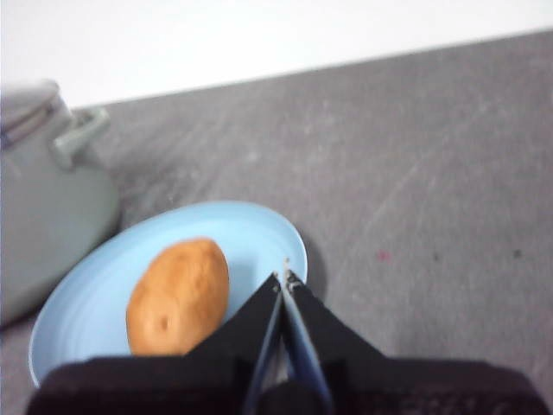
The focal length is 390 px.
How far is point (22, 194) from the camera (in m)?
0.29
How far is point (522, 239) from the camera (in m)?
0.28
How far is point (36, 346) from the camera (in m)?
0.27
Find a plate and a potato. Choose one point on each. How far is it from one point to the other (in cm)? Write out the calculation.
Plate: pixel (79, 326), depth ≈ 29.5 cm
Potato: pixel (177, 304), depth ≈ 23.3 cm
Gap in the image plane ≈ 9.6 cm
Depth gap = 29.5 − 23.3 = 6.2 cm
Straight-line distance = √(gap in the image plane² + depth gap²) = √(9.6² + 6.2²) = 11.4 cm
